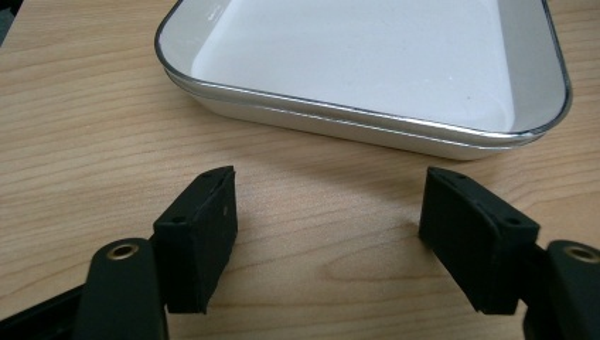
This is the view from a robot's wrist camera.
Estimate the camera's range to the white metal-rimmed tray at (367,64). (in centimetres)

Looks like 14.8 cm.

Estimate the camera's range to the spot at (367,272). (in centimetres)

Looks like 10.6 cm.

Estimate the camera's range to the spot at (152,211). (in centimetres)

Looks like 11.6 cm.

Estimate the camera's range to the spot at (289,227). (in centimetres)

Looks like 11.4 cm.

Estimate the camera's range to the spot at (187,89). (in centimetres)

Looks like 11.4 cm.

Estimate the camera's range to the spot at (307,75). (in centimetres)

Looks like 14.4 cm.

